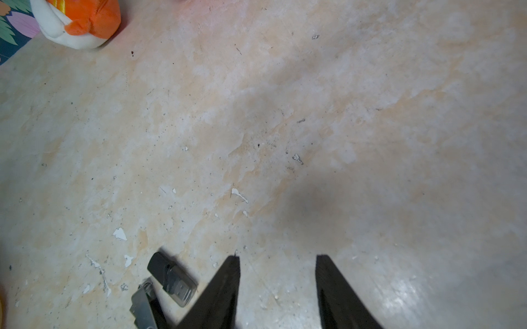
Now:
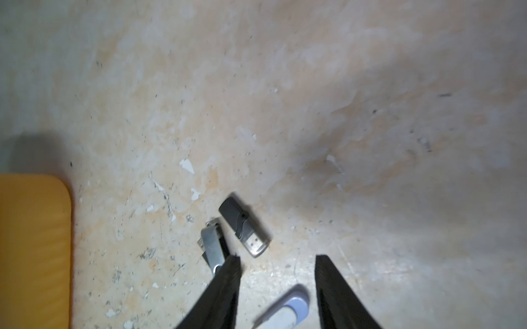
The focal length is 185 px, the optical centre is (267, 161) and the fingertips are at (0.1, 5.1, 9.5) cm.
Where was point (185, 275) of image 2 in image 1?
out of view
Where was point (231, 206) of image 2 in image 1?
[157, 260]
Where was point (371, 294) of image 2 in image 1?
[290, 308]
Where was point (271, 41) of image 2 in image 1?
[179, 114]
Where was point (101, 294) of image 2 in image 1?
out of view
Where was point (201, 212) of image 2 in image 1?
[134, 276]
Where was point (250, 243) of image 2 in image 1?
[177, 292]
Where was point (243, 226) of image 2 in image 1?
[169, 277]
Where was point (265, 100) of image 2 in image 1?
[179, 158]
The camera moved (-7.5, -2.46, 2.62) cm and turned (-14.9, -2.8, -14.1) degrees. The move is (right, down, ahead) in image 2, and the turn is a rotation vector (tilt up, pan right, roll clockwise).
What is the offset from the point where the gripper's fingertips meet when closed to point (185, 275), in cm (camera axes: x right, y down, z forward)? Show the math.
Same point in image 1: out of view, so can't triangulate
Depth ~ 18.7 cm
Right of the camera ~ -8.4 cm
Down from the camera ~ 10.8 cm
Offset = (right, down, depth) - fingertips = (-8.4, 10.8, 18.7) - (0.1, 5.1, 9.5) = (-8.5, 5.7, 9.2) cm
Between the fingers? no
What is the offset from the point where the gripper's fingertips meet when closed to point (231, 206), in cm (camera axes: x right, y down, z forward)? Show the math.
Same point in image 1: (157, 260)
Lens distortion: small
Corrected for the turn = (157, 260) rotated by (14.9, 2.8, 14.1) degrees = (164, 179)
Parallax in x = 164 - 231 = -67 px
Pixels from centre = 164 - 267 = -103 px
Depth = (focal length * move right - pixels from centre * move ahead) / parallax = (185 * (-7.5) - (-103) * 2.62) / (-67) = (-1387.5 - (-269.86)) / (-67) = -1117.64 / (-67) = 16.7 cm
Right of the camera ~ -3.3 cm
Down from the camera ~ 3.8 cm
Offset = (right, down, depth) - fingertips = (-3.3, 3.8, 16.7) - (0.1, 5.1, 9.5) = (-3.4, -1.3, 7.2) cm
Between the fingers? no
